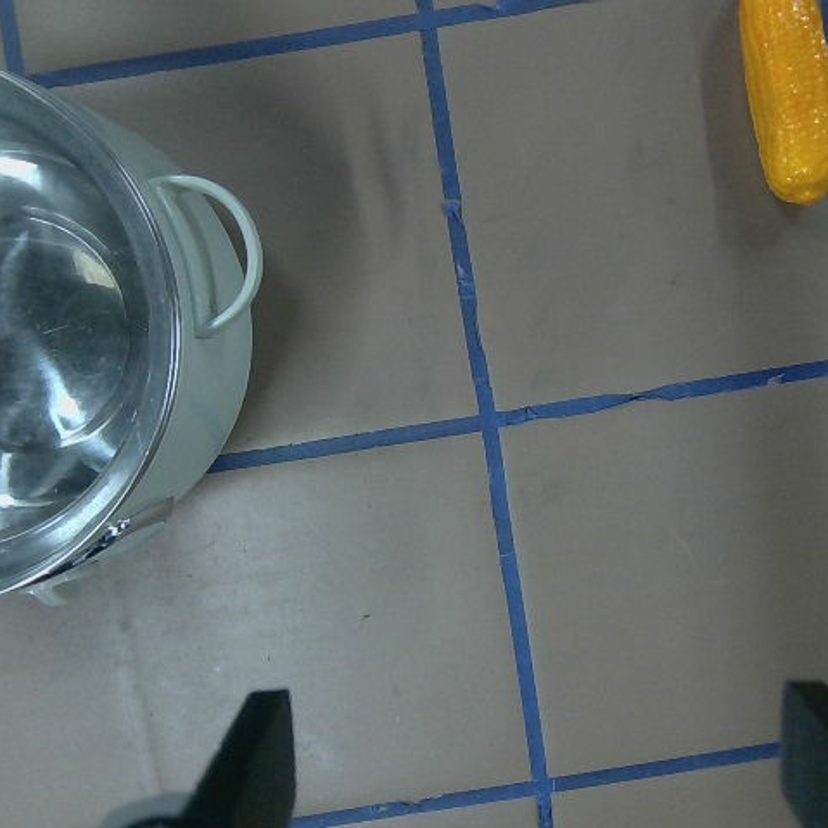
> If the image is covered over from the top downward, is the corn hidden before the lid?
yes
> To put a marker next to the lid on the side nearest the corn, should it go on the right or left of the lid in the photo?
right
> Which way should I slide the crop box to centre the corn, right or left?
right
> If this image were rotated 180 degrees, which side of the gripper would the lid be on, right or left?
right
